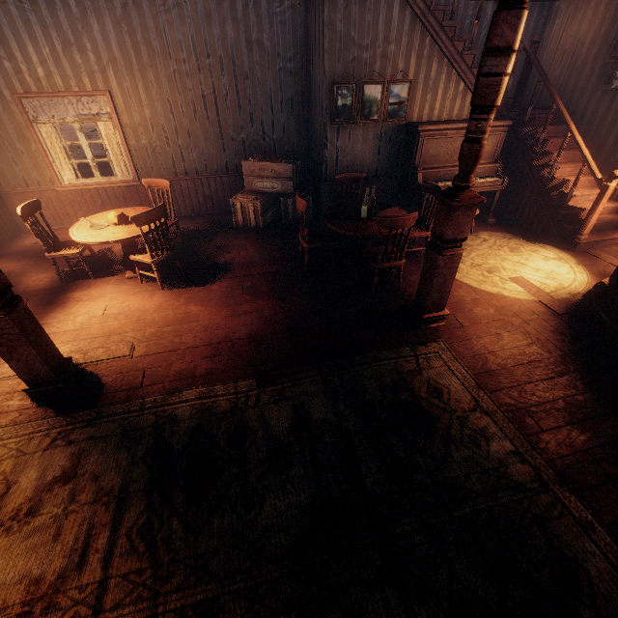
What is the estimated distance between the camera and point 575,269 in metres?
5.09

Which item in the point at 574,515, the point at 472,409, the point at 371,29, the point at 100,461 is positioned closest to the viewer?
the point at 574,515

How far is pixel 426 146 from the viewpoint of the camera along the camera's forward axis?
589 cm

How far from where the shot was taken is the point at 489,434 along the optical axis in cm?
282

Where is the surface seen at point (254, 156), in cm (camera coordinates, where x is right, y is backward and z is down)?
(-116, -655, -323)

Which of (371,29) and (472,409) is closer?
(472,409)

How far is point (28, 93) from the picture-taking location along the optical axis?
5.45m

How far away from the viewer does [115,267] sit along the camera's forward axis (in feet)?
17.4

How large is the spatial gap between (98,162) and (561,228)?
11.0 metres

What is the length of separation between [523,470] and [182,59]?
792 centimetres

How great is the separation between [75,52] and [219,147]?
2669mm

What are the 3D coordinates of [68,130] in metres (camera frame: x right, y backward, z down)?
(-19.93, -25.56, -14.74)

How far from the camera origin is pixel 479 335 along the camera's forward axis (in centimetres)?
392

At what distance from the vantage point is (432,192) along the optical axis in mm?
5016

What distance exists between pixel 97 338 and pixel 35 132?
187 inches

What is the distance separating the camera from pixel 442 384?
3.28 metres

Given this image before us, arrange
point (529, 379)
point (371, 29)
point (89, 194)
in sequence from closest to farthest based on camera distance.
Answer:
1. point (529, 379)
2. point (371, 29)
3. point (89, 194)

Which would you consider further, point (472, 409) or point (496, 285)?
point (496, 285)

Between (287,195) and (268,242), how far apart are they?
1220 millimetres

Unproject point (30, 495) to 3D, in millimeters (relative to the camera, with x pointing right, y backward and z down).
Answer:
(-2231, -2475, 1496)

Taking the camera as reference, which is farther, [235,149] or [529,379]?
[235,149]

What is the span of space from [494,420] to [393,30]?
6.16 metres

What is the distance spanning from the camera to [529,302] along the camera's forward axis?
4.44 m
